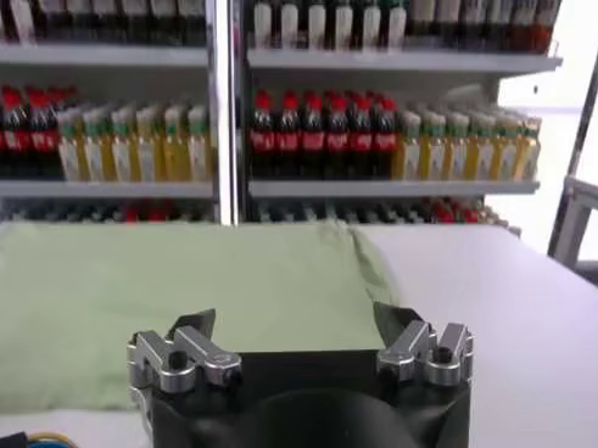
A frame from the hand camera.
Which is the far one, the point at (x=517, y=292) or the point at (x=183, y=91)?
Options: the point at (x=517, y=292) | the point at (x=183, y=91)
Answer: the point at (x=183, y=91)
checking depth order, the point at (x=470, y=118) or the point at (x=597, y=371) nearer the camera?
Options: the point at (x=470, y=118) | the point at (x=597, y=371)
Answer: the point at (x=597, y=371)
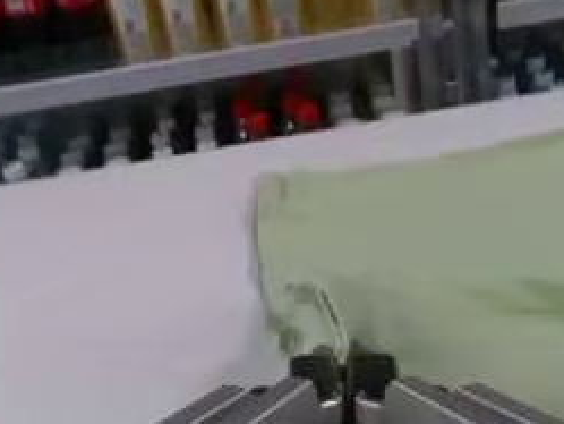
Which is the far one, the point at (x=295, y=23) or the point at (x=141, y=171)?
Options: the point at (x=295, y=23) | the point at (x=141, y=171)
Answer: the point at (x=295, y=23)
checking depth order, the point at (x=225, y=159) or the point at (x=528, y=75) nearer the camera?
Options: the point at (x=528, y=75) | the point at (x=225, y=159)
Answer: the point at (x=225, y=159)
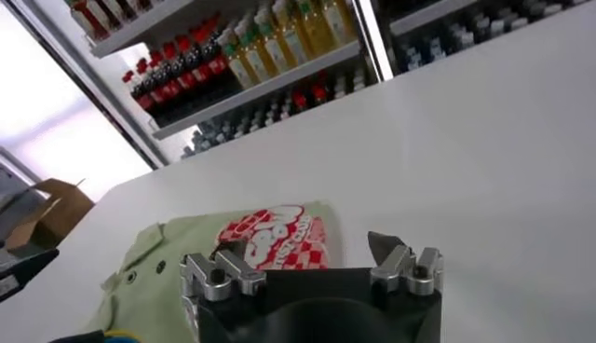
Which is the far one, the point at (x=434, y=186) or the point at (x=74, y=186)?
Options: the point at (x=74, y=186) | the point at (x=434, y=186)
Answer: the point at (x=74, y=186)
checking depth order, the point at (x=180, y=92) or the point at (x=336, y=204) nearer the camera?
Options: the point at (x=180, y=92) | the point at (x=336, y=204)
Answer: the point at (x=336, y=204)
